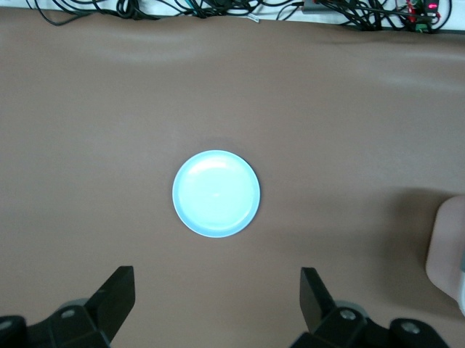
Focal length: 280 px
The side offset from the fingertips to the blue plate at (216, 193) works out to 1.2 inches to the left.
From the lens, the blue plate at (216, 193) is about 24.0 inches away.
